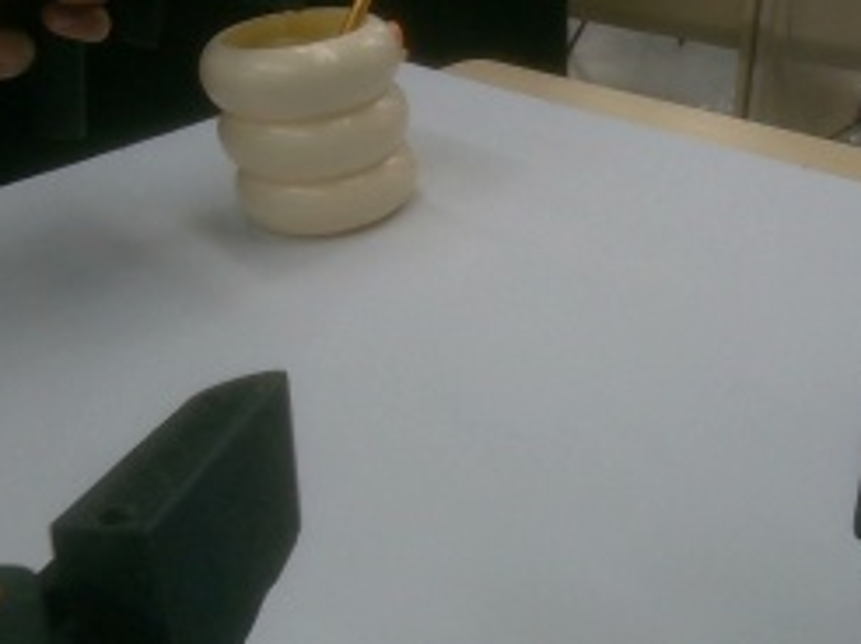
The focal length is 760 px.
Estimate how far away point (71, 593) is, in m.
0.067
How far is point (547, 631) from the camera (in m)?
0.218
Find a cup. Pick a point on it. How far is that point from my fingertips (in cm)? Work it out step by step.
Where the fingertips would meet: at (566, 404), depth ~ 11.2 cm
Cup: at (299, 78), depth ~ 36.1 cm
Ahead = object depth - fingertip depth = 36.1 - 11.2 = 24.9 cm
Right of the fingertips ~ -10.7 cm
Down from the fingertips ~ -14.0 cm
Distance = sqrt(ahead**2 + right**2 + down**2) = sqrt(24.9**2 + (-10.7)**2 + (-14.0)**2) = 30.5 cm
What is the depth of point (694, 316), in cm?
33.7
